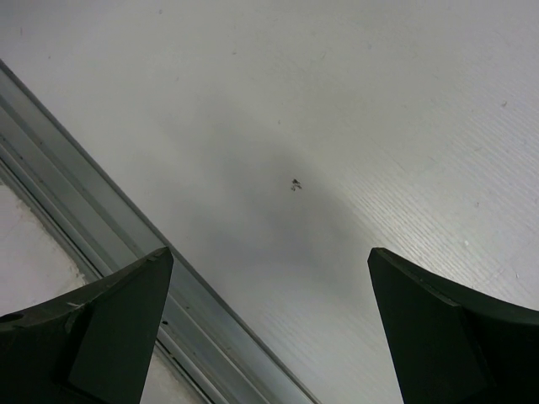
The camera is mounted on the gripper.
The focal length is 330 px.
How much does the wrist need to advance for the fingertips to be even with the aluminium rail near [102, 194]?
about 14.0cm
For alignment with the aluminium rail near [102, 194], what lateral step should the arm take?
16.3cm to the left
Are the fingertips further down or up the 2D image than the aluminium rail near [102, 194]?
down
